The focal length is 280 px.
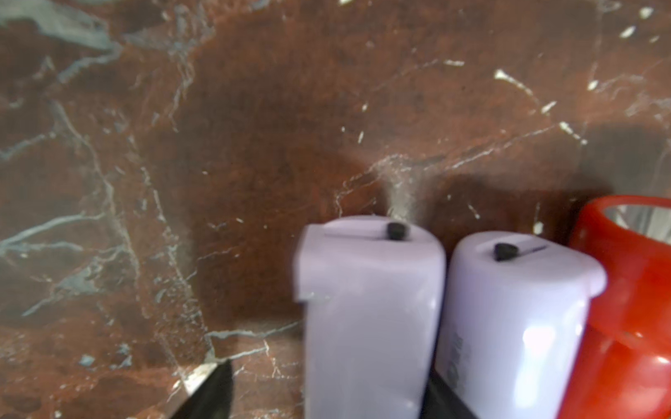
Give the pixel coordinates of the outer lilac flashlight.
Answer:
[365, 318]

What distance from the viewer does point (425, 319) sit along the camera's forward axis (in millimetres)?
68

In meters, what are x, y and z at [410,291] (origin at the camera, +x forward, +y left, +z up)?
(0.066, -0.018, -0.018)

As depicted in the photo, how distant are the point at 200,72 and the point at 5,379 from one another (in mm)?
116

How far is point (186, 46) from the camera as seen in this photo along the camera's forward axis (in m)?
0.07

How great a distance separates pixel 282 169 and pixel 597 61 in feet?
0.33

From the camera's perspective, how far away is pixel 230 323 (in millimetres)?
95

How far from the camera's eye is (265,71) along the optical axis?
0.07 m

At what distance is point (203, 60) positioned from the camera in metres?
0.07

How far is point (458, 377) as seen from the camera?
0.276ft

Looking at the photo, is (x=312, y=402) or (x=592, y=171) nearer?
(x=312, y=402)

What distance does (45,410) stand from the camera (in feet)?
0.30

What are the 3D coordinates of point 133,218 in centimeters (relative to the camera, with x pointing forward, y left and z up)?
(7.7, 5.8, -0.2)

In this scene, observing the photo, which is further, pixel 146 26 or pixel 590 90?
pixel 590 90

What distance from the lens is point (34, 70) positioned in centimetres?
6.2

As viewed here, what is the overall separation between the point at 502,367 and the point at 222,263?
86 mm

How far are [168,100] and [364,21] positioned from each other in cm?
5.3

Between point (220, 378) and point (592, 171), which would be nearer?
point (220, 378)
